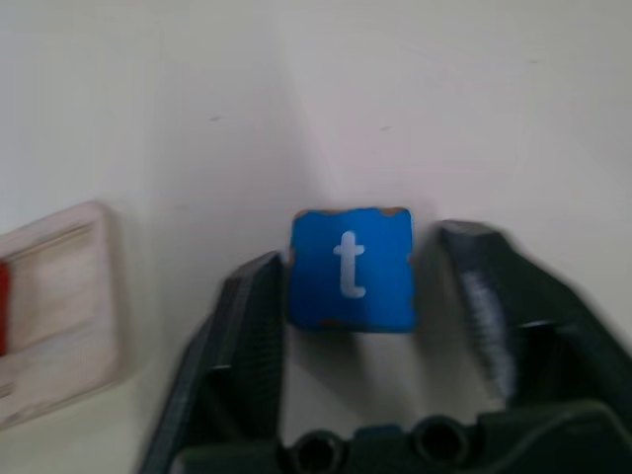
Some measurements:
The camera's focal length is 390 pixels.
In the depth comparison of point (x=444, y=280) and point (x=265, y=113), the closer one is point (x=444, y=280).
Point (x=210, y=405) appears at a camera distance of 6 cm.
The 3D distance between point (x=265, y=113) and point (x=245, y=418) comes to 10 cm.
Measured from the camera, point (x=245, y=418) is 7 cm away.
